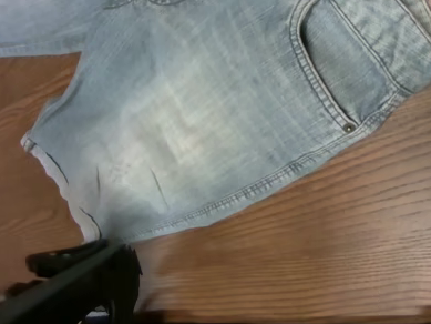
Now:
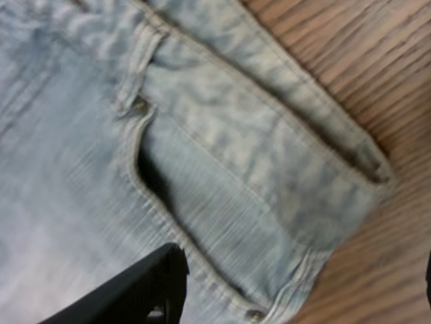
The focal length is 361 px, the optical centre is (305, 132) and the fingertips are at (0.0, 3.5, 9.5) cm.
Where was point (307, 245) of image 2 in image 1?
[398, 87]
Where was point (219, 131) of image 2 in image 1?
[365, 15]
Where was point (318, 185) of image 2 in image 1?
[419, 53]
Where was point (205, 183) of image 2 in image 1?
[335, 48]
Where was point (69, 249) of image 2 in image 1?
[213, 77]
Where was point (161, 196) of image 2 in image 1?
[306, 50]
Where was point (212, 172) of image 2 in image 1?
[344, 41]
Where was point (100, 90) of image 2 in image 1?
out of view
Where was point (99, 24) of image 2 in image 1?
out of view
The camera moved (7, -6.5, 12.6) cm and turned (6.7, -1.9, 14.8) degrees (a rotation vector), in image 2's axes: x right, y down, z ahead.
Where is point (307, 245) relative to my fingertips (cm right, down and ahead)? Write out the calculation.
Match in image 1: (398, 87)
Lens distortion: small
Corrected for the turn = (398, 87) rotated by (-6.7, 1.9, -14.8) degrees = (400, 105)
Parallax in y = 105 - 245 = -140 px
Pixels from centre = 105 - 132 = -27 px
Depth = (focal length * move down - pixels from centre * move ahead) / parallax = (361 * (-6.5) - (-27) * 12.6) / (-140) = (-2346.5 - (-340.2)) / (-140) = -2006.3 / (-140) = 14.3 cm
Right of the camera = (x - centre x) * depth / focal length = (307 - 305) * 14.3 / 361 = 0.1 cm
Down from the camera = (y - centre y) * depth / focal length = (245 - 132) * 14.3 / 361 = 4.5 cm
From the fingertips = (right, down, depth) - fingertips = (0.1, 4.5, 14.3) - (0.0, 3.5, 9.5) = (0.1, 1.0, 4.8) cm
Would closing now pinch that exact spot? no
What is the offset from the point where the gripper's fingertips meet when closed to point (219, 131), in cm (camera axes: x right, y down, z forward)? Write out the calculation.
Match in image 1: (365, 15)
Lens distortion: small
Corrected for the turn = (365, 15) rotated by (-6.7, 1.9, -14.8) degrees = (349, 47)
Parallax in x = 349 - 219 = 130 px
Pixels from centre = 349 - 305 = 44 px
Depth = (focal length * move right - pixels from centre * move ahead) / parallax = (361 * 7 - 44 * 12.6) / 130 = (2527 - 554.4) / 130 = 1972.6 / 130 = 15.2 cm
Right of the camera = (x - centre x) * depth / focal length = (219 - 305) * 15.2 / 361 = -3.6 cm
Down from the camera = (y - centre y) * depth / focal length = (131 - 132) * 15.2 / 361 = 0.0 cm
From the fingertips = (right, down, depth) - fingertips = (-3.6, 0.0, 15.2) - (0.0, 3.5, 9.5) = (-3.6, -3.5, 5.7) cm
Would closing now pinch that exact spot? no
